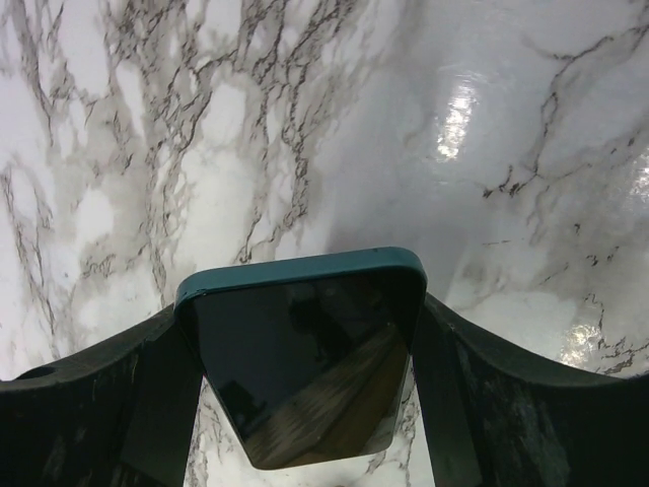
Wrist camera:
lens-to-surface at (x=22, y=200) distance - 28.5cm
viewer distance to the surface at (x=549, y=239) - 15.6cm
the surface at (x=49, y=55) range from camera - 24.0cm
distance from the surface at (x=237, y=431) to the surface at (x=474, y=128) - 15.4cm
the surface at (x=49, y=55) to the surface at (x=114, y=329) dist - 18.0cm
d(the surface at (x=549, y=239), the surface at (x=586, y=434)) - 12.3cm
